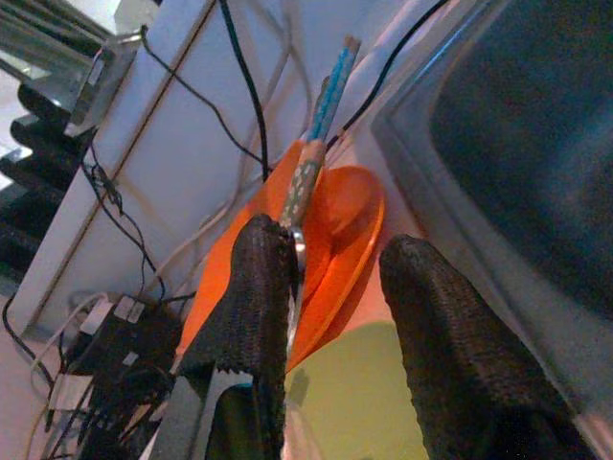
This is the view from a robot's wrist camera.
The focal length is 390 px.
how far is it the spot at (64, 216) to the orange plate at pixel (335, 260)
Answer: Best guess: 41.3 centimetres.
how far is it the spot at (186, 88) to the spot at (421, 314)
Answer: Best guess: 41.1 centimetres.
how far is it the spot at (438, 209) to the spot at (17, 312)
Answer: Best guess: 67.4 centimetres.
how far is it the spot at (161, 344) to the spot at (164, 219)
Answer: Best guess: 17.5 centimetres.
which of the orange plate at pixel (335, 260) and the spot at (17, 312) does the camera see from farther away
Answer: The spot at (17, 312) is further.
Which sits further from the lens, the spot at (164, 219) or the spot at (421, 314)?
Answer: I think the spot at (164, 219).
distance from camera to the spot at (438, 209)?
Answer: The spot at (438, 209) sits about 23.4 centimetres away.
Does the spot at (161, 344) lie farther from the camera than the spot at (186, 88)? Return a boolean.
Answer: True
